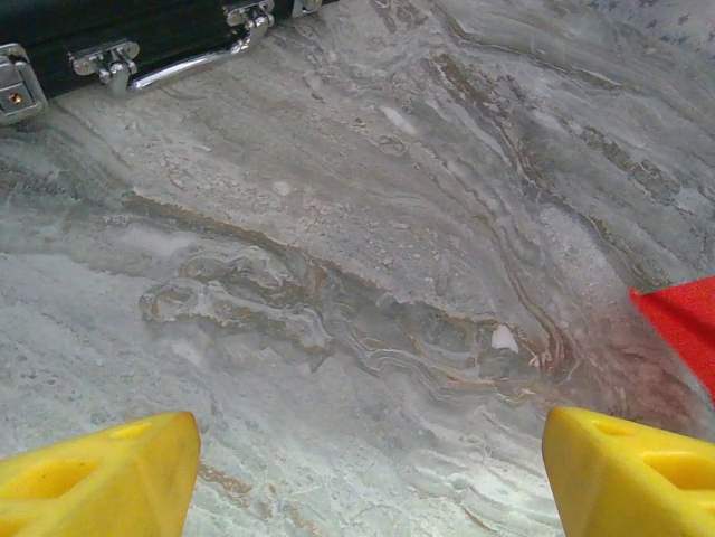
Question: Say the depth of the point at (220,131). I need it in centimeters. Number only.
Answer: 28.0

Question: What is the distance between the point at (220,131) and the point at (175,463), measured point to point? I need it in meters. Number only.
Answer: 0.240

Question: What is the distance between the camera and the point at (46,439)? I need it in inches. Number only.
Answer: 7.7

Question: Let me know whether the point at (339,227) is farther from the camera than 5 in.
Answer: yes

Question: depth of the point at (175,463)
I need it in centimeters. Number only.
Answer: 8.3

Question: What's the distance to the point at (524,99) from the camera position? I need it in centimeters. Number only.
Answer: 39.7

